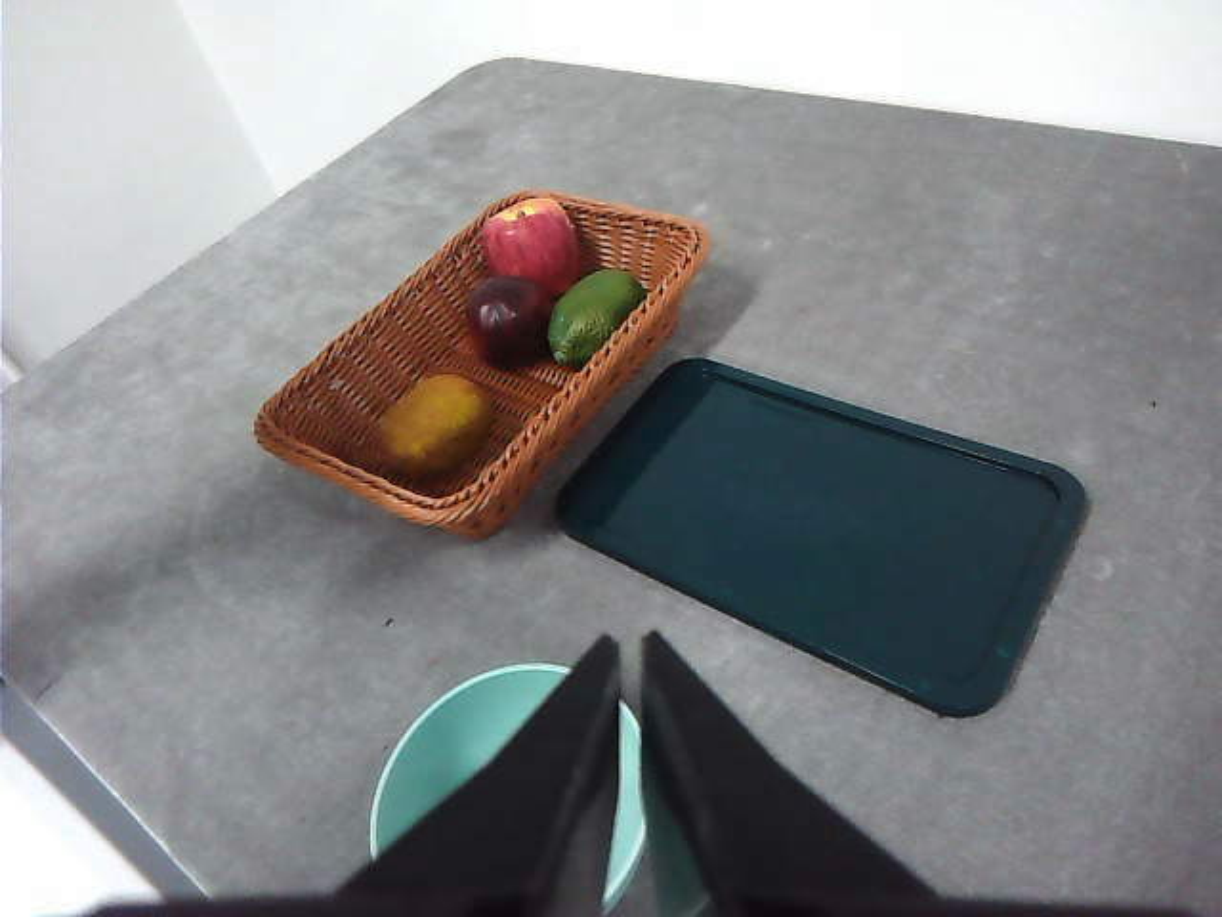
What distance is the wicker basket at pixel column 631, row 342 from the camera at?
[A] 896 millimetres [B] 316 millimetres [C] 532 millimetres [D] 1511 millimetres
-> C
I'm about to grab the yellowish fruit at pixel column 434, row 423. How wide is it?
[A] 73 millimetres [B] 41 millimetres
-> A
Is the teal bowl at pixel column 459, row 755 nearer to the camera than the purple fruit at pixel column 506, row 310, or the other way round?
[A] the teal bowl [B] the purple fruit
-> A
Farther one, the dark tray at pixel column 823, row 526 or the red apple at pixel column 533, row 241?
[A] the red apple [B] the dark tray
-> A
